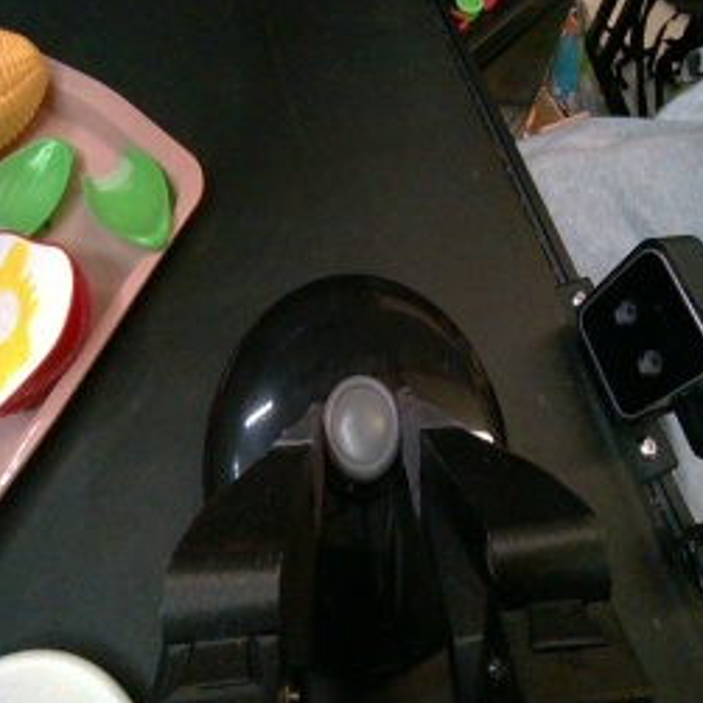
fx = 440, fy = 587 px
Input: Distance of the spot at [133, 57] relative to the spot at [595, 547]? Report lengths in centimeters. Roughly is fine. Just the number.
Output: 29
Input: Please report the distance between the lens and the spot at [9, 138]. Report lengths in centimeters. Roughly is fine. Just the number.
Output: 21
Input: Please tell me the depth of the spot at [9, 144] as seen from the camera. Report lengths in centimeters. Roughly is fine. Just the number.
Output: 22
Input: Hey, which is nearer the camera, the spot at [595, 547] or the spot at [133, 57]?
Output: spot at [595, 547]
Input: Tell me how much more distant the spot at [334, 88] is than the spot at [175, 345]. Report lengths in centimeters. Roughly is fine. Just the number.
Output: 6
